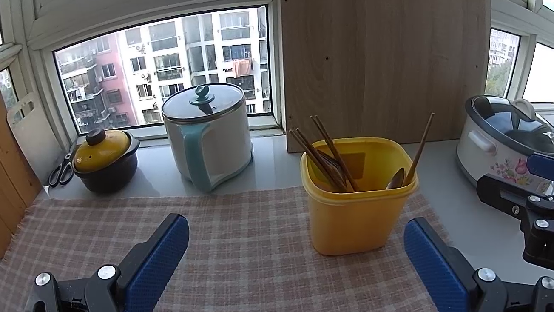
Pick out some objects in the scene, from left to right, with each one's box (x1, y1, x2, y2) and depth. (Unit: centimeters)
white slow cooker: [162, 83, 252, 192]; 41.5 cm
wooden chopstick: [289, 129, 348, 192]; 34.7 cm
yellow plastic bin: [301, 137, 418, 255]; 30.4 cm
metal spoon: [385, 167, 405, 189]; 33.9 cm

